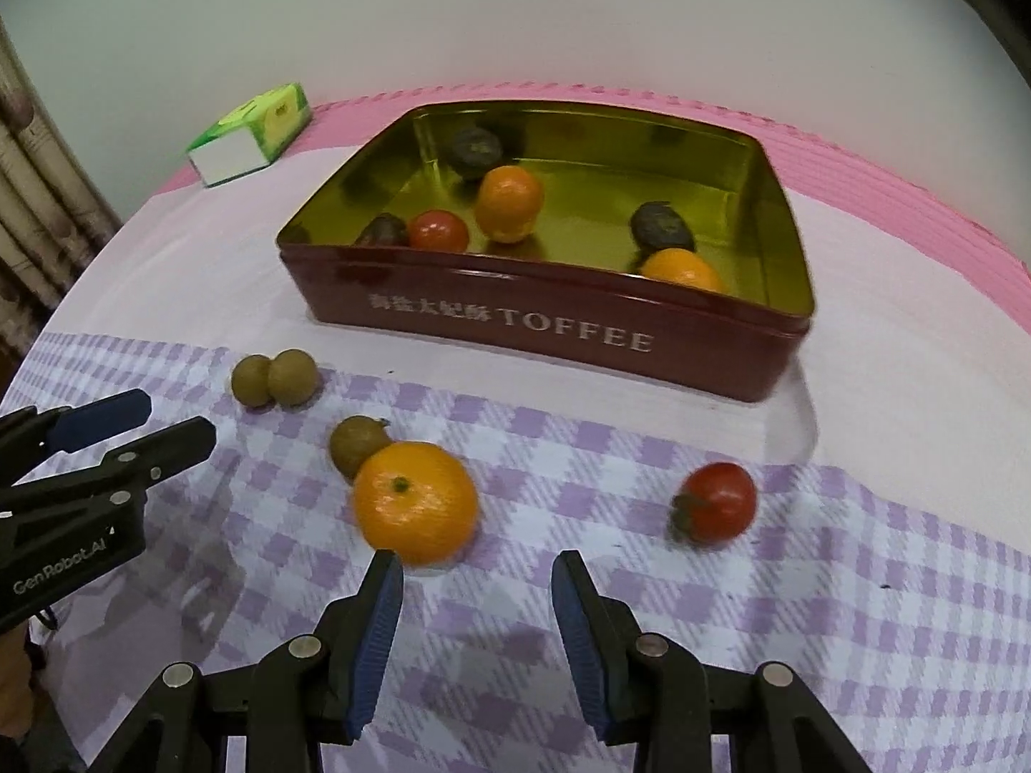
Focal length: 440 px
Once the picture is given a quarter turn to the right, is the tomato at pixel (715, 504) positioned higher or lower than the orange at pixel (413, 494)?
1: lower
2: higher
1
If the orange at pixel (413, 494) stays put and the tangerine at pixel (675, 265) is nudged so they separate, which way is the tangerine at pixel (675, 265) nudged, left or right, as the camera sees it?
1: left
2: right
2
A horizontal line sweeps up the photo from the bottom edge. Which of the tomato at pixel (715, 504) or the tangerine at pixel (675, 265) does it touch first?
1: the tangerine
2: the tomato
2
